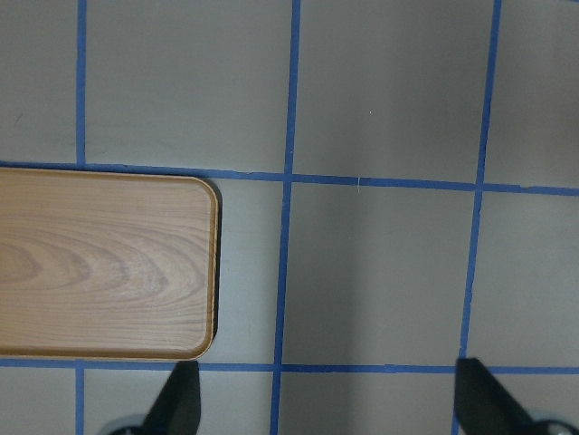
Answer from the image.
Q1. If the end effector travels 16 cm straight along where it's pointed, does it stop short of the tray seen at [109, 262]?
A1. Yes.

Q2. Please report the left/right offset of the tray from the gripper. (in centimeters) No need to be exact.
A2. Left by 23 cm.

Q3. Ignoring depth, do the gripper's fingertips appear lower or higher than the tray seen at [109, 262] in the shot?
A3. Lower.

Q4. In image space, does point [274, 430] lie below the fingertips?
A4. Yes.

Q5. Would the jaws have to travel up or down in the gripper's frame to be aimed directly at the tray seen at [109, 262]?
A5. Down.

